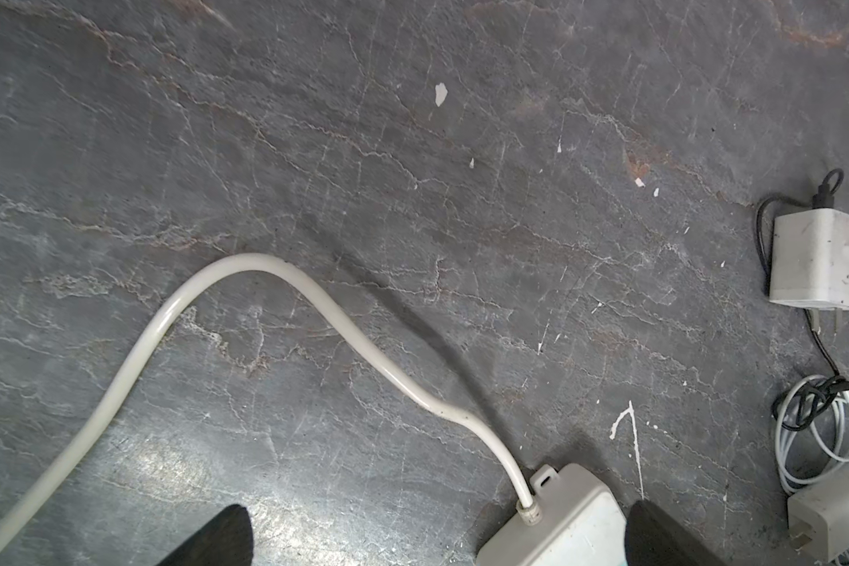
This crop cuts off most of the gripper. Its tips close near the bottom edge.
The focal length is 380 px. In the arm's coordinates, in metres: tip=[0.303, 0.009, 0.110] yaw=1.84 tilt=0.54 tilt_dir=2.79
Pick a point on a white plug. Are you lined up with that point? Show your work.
White plug: at (836, 510)
Spot straight below the gripper: (370, 413)
Offset right in the image ≈ 0.329 m
Offset up in the image ≈ -0.093 m
Image right, in the arm's axes = (cos(yaw), sin(yaw)) = (cos(1.84), sin(1.84)) = (-0.266, 0.964)
Image up, in the arm's axes = (-sin(yaw), cos(yaw)) = (-0.964, -0.266)
Move = offset right * image right + offset up * image up = 0.329 * (-0.266, 0.964) + (-0.093) * (-0.964, -0.266) = (0.002, 0.342) m
Goal = tip + move = (0.303, 0.009) + (0.002, 0.342) = (0.305, 0.351) m
Length of the move = sqrt(0.002^2 + 0.342^2) = 0.342 m
Lined up (within 0.02 m)? 0.342 >= 0.02, so no
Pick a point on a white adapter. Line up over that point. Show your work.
White adapter: at (820, 238)
Spot straight below the gripper: (370, 413)
Offset right in the image ≈ 0.283 m
Offset up in the image ≈ 0.086 m
Image right, in the arm's axes = (cos(yaw), sin(yaw)) = (cos(1.84), sin(1.84)) = (-0.266, 0.964)
Image up, in the arm's axes = (-sin(yaw), cos(yaw)) = (-0.964, -0.266)
Move = offset right * image right + offset up * image up = 0.283 * (-0.266, 0.964) + 0.086 * (-0.964, -0.266) = (-0.158, 0.250) m
Goal = tip + move = (0.303, 0.009) + (-0.158, 0.250) = (0.145, 0.259) m
Length of the move = sqrt((-0.158)^2 + 0.250^2) = 0.296 m
Lined up before the move (within 0.02 m)? 0.296 >= 0.02, so no
